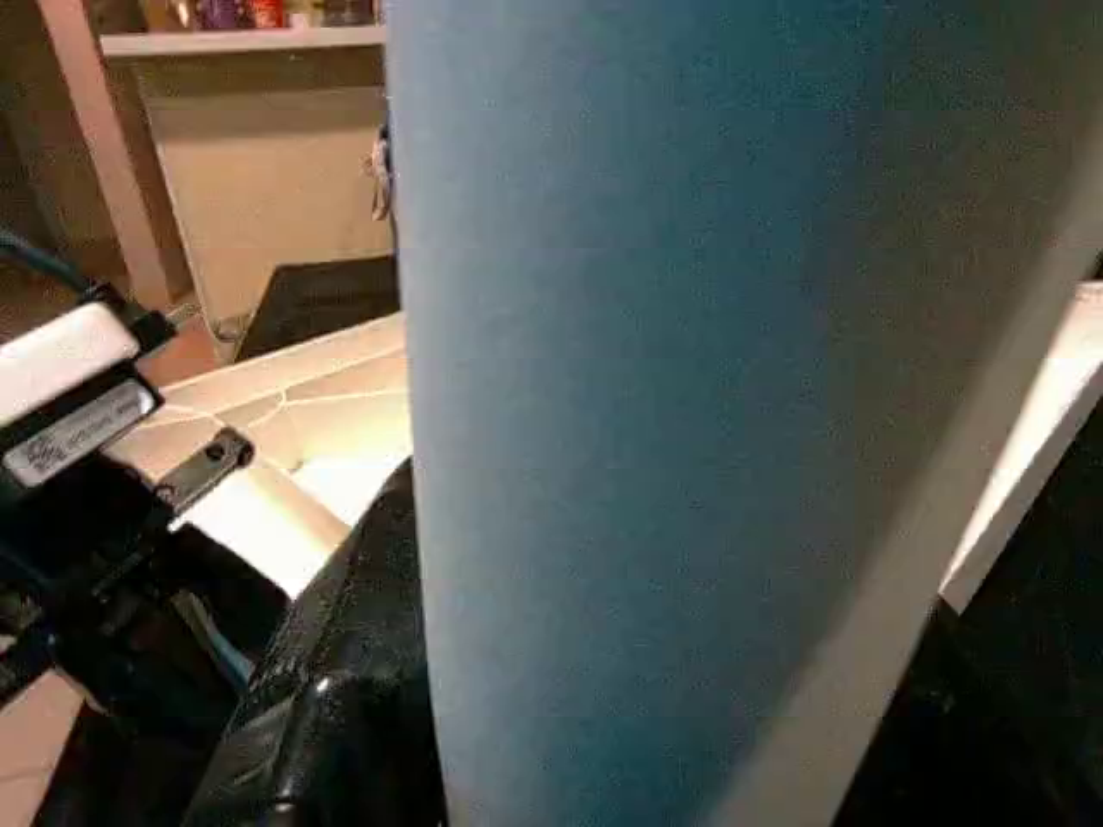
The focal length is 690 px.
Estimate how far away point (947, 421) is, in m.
0.051
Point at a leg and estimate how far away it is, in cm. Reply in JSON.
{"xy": [691, 397], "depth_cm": 4.7}
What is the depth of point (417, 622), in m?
0.072
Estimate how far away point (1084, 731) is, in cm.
21.6
